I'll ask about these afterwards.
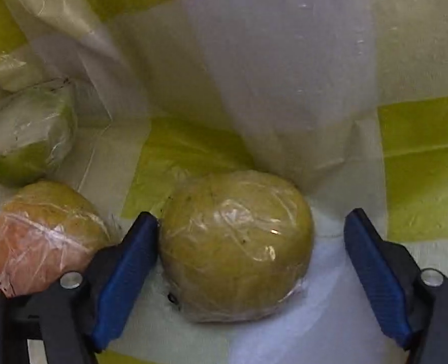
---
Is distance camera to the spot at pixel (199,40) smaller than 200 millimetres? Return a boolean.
True
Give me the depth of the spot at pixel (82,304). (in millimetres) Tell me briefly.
About 78 millimetres.
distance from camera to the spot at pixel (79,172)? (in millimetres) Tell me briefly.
It's 141 millimetres away.
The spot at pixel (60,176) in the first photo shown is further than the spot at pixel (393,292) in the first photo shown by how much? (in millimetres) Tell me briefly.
Close to 65 millimetres.
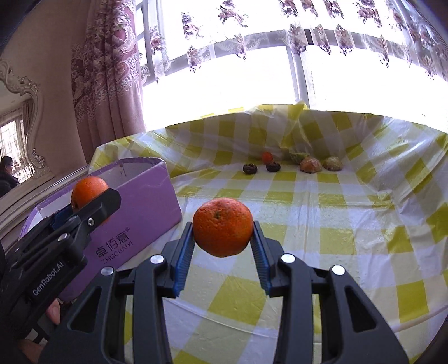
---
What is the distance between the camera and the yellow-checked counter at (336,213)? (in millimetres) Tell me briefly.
Around 257 millimetres.
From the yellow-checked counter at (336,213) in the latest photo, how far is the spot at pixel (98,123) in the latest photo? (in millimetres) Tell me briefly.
Just about 860 millimetres.
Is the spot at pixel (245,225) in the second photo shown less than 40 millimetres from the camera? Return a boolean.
False
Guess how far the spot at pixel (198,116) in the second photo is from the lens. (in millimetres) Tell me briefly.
It's roughly 663 millimetres from the lens.
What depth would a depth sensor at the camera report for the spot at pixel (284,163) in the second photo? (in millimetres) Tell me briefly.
I'd estimate 516 millimetres.
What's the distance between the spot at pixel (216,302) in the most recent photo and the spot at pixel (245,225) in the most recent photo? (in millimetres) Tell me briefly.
Roughly 127 millimetres in a straight line.
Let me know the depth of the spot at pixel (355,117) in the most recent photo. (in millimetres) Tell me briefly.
398 millimetres, roughly.
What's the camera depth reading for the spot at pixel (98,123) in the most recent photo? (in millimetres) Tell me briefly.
Roughly 569 millimetres from the viewpoint.
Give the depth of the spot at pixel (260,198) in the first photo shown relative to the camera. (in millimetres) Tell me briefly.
Close to 103 millimetres.
